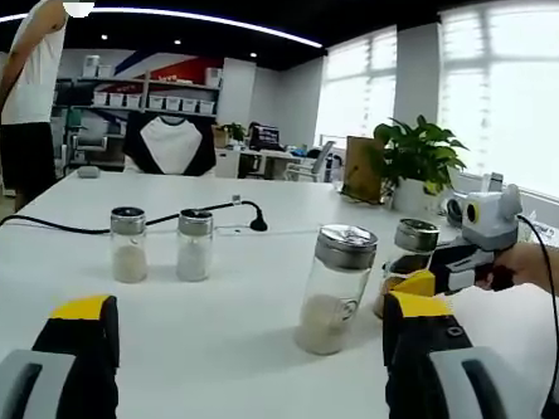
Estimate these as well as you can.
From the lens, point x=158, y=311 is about 25 cm away.
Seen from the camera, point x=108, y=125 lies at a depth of 400 cm.
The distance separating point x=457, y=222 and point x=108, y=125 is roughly 521 cm.
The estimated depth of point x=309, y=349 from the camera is 23 cm.
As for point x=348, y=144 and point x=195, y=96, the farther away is point x=195, y=96.
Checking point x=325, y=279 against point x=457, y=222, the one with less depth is point x=325, y=279.
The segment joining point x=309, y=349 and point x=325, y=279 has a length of 8 cm.
